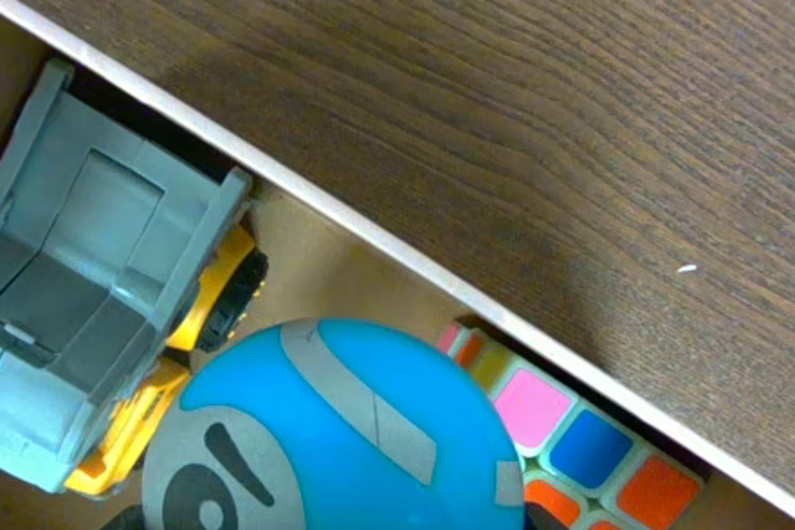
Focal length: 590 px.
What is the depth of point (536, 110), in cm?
17.8
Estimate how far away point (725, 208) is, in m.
0.180
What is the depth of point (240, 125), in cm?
18.1
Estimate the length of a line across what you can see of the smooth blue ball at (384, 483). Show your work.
Actual span ≈ 5.3 cm
Endpoints: (143, 483), (521, 483)
Apparent span = 521 − 143 = 378 px
